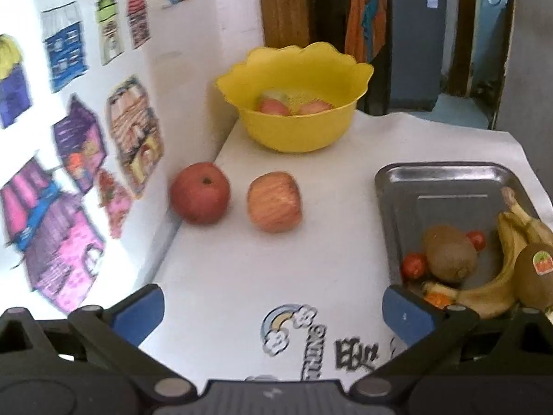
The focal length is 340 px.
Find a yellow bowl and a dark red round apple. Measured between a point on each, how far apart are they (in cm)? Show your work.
Yellow bowl: pixel (315, 72), depth ≈ 52.7 cm
Dark red round apple: pixel (200, 191), depth ≈ 36.1 cm
Gap across the image ≈ 25.0 cm
Depth gap = 52.7 − 36.1 = 16.6 cm
Distance = √(gap across the image² + depth gap²) = √(25.0² + 16.6²) = 30.0 cm
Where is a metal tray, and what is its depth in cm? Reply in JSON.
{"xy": [418, 195], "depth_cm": 40.0}
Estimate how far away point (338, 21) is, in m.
0.758
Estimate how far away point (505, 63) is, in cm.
127.4
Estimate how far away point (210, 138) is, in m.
0.486
